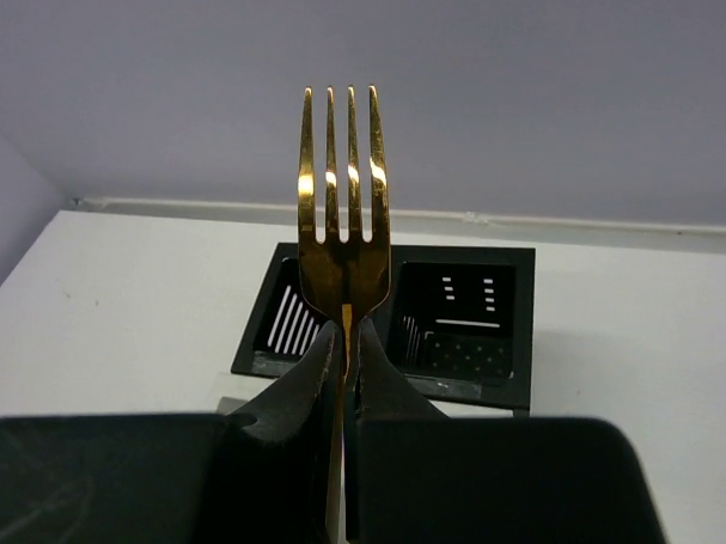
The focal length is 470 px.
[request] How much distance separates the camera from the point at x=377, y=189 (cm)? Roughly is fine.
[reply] Approximately 13 cm.
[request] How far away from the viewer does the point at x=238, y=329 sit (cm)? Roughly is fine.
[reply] Approximately 49 cm.
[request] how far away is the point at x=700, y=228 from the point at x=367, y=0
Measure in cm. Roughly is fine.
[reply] Approximately 35 cm.
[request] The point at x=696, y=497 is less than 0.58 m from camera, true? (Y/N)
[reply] Y.
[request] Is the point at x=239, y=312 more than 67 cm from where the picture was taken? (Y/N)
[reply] N.
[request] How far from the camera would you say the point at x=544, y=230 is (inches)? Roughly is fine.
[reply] Approximately 18 in.
